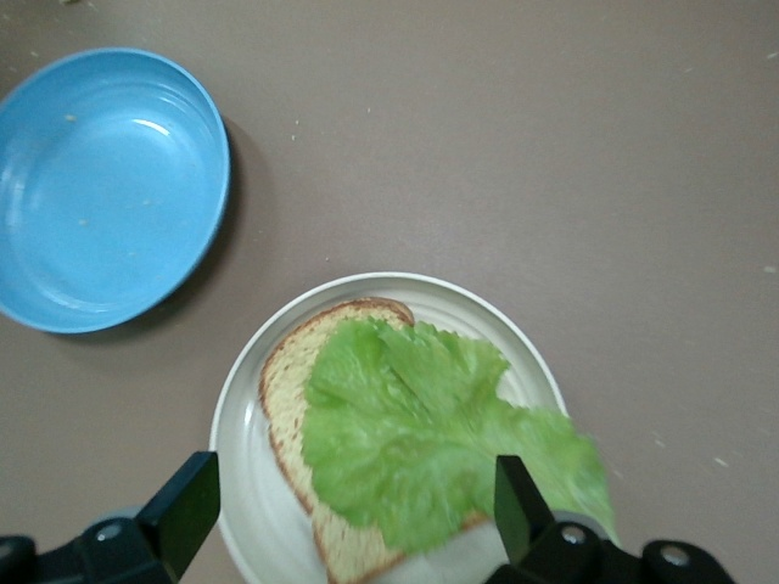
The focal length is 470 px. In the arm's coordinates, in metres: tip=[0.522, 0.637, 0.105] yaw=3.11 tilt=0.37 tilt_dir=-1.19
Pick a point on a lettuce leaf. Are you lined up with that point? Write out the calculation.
Lettuce leaf: pixel (407, 425)
Where the gripper would land: (395, 442)
Offset right in the picture ~ 0.007 m
Offset up in the picture ~ 0.009 m
Picture right, in the arm's axes = (cos(yaw), sin(yaw)) = (cos(3.11), sin(3.11)) = (-1.000, 0.032)
Picture up, in the arm's axes = (-sin(yaw), cos(yaw)) = (-0.032, -1.000)
Move = offset right * picture right + offset up * picture up = 0.007 * (-1.000, 0.032) + 0.009 * (-0.032, -1.000) = (-0.007, -0.009) m
New position = tip + move = (0.522, 0.637) + (-0.007, -0.009) = (0.515, 0.628) m
Length of the move = sqrt((-0.007)**2 + (-0.009)**2) = 0.011 m
Lined up (within 0.02 m)? 0.011 < 0.02, so yes
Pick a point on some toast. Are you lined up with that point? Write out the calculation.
Toast: pixel (356, 554)
Where the gripper would land: (395, 442)
Offset right in the picture ~ -0.024 m
Offset up in the picture ~ -0.059 m
Picture right, in the arm's axes = (cos(yaw), sin(yaw)) = (cos(3.11), sin(3.11)) = (-1.000, 0.032)
Picture up, in the arm's axes = (-sin(yaw), cos(yaw)) = (-0.032, -1.000)
Move = offset right * picture right + offset up * picture up = -0.024 * (-1.000, 0.032) + (-0.059) * (-0.032, -1.000) = (0.026, 0.058) m
New position = tip + move = (0.522, 0.637) + (0.026, 0.058) = (0.548, 0.695) m
Length of the move = sqrt(0.026**2 + 0.058**2) = 0.064 m
Lined up (within 0.02 m)? 0.064 >= 0.02, so no
